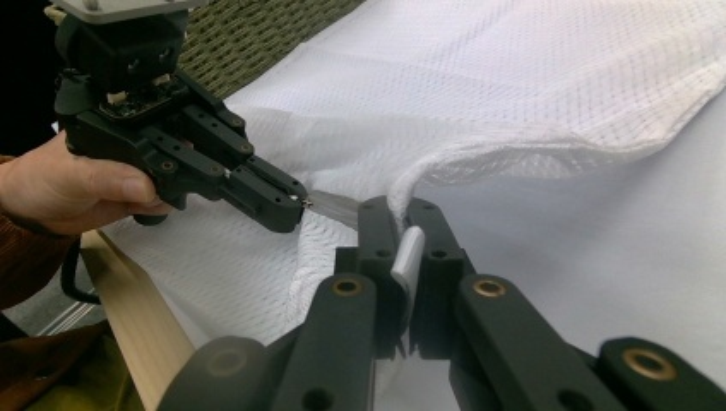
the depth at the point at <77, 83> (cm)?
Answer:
roughly 19.4 cm
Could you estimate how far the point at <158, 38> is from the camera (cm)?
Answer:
roughly 17.7 cm
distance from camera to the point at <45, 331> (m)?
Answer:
roughly 1.214 m
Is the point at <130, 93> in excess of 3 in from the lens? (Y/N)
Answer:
Y
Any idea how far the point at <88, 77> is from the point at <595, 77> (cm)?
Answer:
roughly 30.1 cm
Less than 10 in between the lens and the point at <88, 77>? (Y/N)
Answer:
Y
